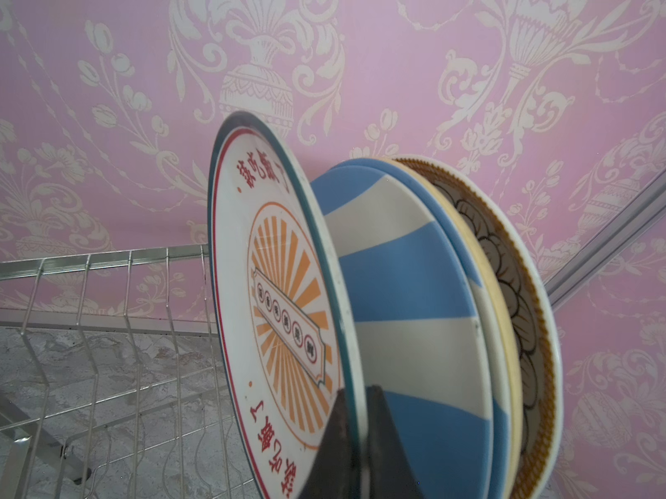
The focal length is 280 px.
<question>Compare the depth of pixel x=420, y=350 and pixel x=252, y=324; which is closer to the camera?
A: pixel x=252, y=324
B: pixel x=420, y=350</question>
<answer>B: pixel x=420, y=350</answer>
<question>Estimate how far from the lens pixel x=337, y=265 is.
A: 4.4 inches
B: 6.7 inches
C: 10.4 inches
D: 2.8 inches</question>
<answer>D: 2.8 inches</answer>
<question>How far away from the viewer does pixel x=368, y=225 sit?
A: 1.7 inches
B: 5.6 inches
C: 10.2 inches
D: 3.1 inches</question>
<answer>B: 5.6 inches</answer>
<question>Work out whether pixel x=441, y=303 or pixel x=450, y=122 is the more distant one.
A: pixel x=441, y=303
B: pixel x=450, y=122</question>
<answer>B: pixel x=450, y=122</answer>
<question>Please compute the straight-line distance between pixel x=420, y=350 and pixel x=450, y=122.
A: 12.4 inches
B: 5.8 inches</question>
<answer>A: 12.4 inches</answer>
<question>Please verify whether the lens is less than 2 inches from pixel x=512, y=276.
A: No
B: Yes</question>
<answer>A: No</answer>
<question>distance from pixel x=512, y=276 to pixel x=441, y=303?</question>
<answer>1.3 inches</answer>
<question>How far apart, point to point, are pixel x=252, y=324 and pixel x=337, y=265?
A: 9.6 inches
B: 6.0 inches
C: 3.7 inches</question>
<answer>B: 6.0 inches</answer>
